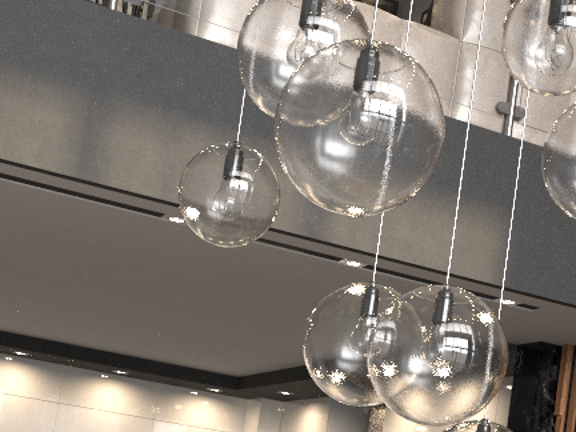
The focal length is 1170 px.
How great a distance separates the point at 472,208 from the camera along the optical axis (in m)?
4.69

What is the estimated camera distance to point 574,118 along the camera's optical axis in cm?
216

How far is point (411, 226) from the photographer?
4.57m

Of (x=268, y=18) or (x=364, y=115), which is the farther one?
(x=268, y=18)

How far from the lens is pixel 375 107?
5.16 ft

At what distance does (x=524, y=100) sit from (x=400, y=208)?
2.66 ft

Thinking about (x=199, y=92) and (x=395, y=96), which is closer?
(x=395, y=96)

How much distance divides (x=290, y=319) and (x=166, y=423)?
10.4 ft

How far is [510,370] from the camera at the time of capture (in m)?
6.01

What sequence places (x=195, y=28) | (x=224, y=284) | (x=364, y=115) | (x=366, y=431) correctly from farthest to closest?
(x=366, y=431) > (x=224, y=284) > (x=195, y=28) > (x=364, y=115)

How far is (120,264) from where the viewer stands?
5365mm

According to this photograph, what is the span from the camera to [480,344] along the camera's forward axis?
1.88 m

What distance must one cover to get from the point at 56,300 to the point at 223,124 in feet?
8.47

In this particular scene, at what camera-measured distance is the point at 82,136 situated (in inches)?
162

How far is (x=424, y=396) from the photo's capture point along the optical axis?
188cm

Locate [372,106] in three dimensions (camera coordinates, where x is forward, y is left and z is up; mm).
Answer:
(1574, -110, 138)

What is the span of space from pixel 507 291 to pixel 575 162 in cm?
269

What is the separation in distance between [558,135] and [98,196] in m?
2.41

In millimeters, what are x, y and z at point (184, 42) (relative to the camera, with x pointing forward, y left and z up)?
(4336, 361, 593)

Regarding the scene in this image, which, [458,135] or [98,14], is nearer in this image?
[98,14]

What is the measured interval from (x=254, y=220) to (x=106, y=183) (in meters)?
2.06

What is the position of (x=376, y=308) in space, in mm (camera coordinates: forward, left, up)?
(2167, -164, -169)

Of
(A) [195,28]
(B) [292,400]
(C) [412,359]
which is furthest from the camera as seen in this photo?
(B) [292,400]
